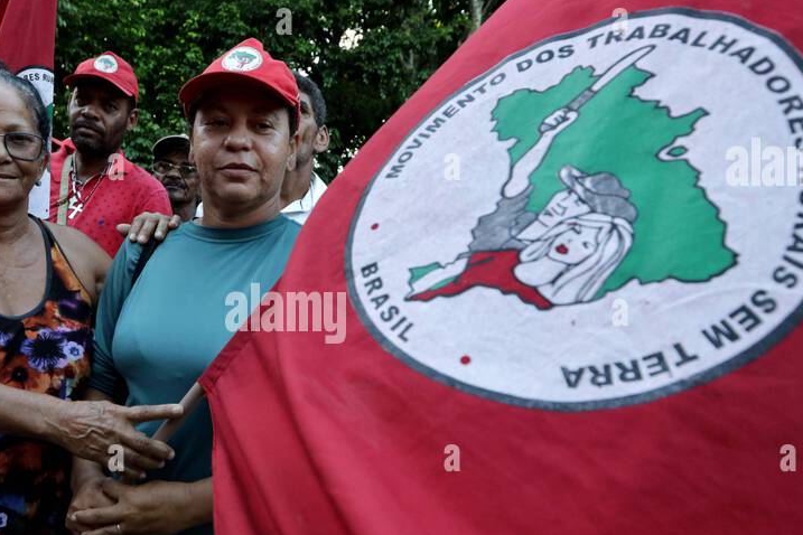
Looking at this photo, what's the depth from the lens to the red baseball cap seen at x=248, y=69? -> Approx. 1.34m.
